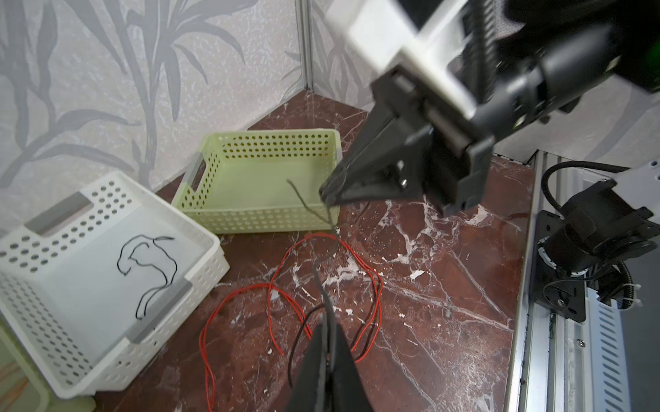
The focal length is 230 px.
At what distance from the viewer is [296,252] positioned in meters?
0.429

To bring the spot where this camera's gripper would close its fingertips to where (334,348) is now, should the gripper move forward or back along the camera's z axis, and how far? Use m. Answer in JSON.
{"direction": "back", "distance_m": 0.017}

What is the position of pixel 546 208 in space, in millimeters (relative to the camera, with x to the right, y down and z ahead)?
(456, 6, 483)

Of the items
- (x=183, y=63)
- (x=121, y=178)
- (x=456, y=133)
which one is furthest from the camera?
(x=183, y=63)

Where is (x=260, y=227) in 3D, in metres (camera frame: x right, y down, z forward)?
(-0.127, 0.039, 0.434)

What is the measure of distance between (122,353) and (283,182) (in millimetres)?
363

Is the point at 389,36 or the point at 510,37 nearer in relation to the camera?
the point at 389,36

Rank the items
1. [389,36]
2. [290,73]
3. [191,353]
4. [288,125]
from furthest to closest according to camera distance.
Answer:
[290,73], [288,125], [191,353], [389,36]

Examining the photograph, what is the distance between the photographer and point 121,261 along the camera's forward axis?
412 mm

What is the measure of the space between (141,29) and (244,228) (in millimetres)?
394

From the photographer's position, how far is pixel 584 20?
0.137m

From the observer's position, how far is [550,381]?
12.25 inches

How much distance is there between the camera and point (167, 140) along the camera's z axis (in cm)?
53.9

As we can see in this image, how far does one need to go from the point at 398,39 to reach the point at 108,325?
19.63 inches

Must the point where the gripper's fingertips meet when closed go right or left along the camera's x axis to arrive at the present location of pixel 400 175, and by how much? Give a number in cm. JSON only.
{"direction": "right", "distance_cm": 5.3}

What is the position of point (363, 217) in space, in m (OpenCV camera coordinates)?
(0.071, 0.025, 0.474)

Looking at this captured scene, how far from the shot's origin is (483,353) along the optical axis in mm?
330

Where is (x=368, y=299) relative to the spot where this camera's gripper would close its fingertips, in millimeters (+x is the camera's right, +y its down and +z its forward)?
(66, 93, 282)

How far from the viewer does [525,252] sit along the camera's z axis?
16.75 inches

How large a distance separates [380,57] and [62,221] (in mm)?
569

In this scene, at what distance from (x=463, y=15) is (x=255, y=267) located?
40.4cm

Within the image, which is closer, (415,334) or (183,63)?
(415,334)

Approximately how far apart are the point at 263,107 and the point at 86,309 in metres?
0.611

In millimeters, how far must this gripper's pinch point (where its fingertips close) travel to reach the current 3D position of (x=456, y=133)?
124

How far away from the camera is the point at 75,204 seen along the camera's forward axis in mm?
403

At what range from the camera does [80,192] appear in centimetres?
40.6

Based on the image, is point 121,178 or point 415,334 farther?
point 121,178
